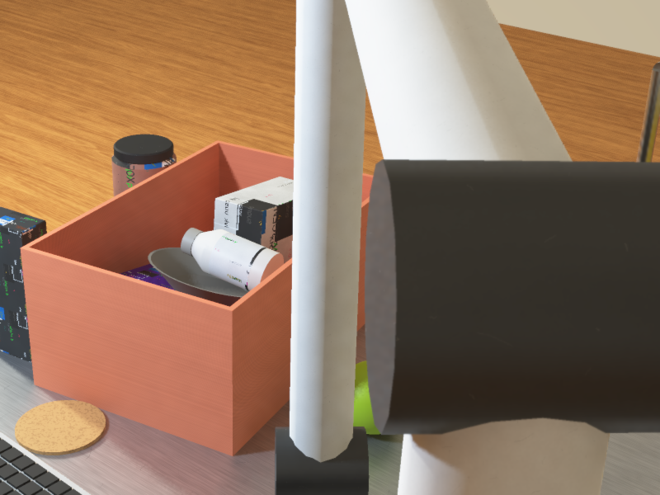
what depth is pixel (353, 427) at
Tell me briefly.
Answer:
Maybe 0.869 m.
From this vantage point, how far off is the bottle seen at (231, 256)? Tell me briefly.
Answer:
About 1.146 m.
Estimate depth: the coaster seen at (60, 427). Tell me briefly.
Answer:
Estimated at 1.119 m.
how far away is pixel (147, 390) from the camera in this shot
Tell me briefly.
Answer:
Approximately 1.115 m.
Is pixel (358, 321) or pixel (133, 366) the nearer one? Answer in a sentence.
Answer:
It looks like pixel (133, 366) is nearer.
